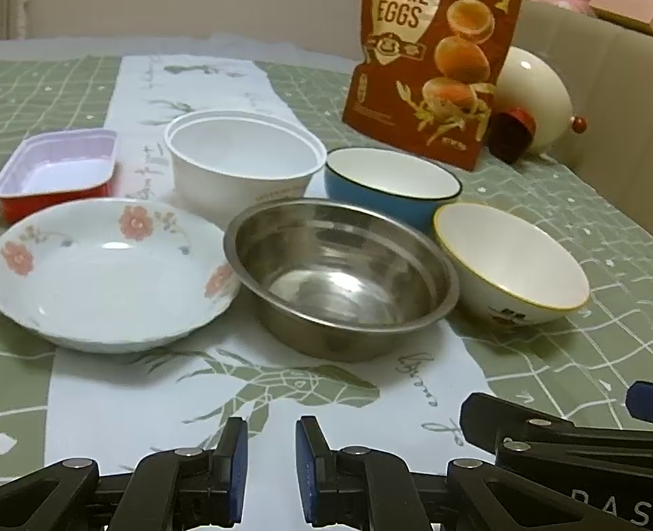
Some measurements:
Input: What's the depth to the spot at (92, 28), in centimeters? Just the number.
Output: 195.5
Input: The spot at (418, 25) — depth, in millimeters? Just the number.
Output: 743
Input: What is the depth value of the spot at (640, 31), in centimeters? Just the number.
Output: 80.3
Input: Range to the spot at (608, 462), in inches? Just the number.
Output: 4.2
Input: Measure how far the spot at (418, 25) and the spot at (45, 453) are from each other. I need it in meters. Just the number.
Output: 0.767
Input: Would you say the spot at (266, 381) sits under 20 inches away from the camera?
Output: yes
